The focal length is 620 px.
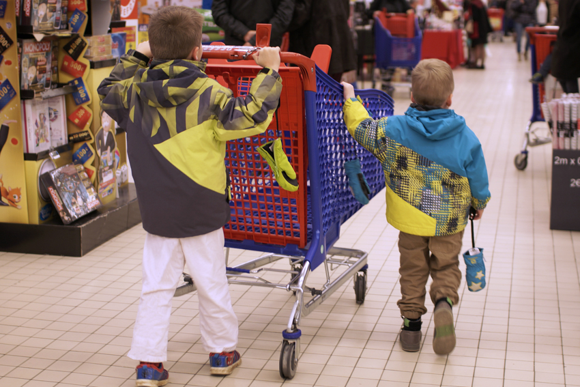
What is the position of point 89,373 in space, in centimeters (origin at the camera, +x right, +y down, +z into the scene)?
(-88, 79, 271)

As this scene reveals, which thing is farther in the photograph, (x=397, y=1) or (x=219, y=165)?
(x=397, y=1)

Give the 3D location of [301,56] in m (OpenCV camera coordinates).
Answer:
(0.05, -0.53, 2.43)

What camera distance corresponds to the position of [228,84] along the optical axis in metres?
2.67

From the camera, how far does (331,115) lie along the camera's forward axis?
9.31 ft

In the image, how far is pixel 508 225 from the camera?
15.6 feet

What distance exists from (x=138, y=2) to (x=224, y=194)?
358cm

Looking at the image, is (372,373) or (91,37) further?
(91,37)

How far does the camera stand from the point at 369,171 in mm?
3215

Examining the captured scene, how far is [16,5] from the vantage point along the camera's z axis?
12.7 feet

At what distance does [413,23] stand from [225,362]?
932cm

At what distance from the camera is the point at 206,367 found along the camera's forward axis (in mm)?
2779

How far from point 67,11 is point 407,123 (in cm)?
274

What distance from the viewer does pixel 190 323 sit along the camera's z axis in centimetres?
323

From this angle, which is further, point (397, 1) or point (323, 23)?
point (397, 1)

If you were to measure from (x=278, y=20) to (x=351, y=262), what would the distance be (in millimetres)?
2270

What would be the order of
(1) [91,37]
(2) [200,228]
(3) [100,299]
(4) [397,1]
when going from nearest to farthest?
(2) [200,228]
(3) [100,299]
(1) [91,37]
(4) [397,1]

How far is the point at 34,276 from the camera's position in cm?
384

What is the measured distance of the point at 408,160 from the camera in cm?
273

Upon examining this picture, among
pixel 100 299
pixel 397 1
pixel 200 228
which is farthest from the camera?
pixel 397 1

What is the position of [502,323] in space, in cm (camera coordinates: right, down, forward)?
(109, 66, 319)

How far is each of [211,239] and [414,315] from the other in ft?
3.40

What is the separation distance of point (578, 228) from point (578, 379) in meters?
2.27
